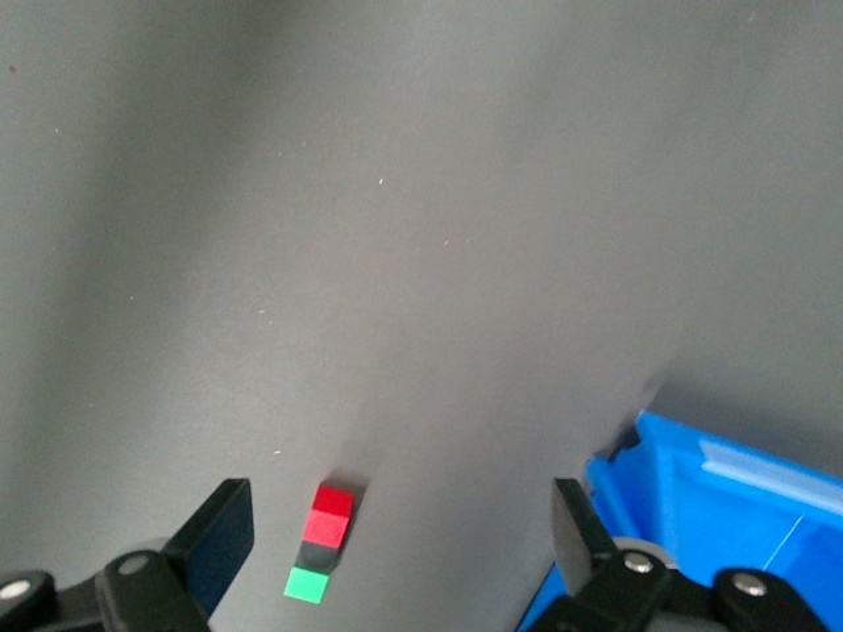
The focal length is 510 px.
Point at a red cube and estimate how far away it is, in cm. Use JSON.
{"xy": [329, 516], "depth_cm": 44.5}
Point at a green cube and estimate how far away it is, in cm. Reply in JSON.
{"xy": [306, 585], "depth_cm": 48.5}
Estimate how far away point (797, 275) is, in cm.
42.1
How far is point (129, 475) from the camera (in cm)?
47.4
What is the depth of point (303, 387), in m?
0.447
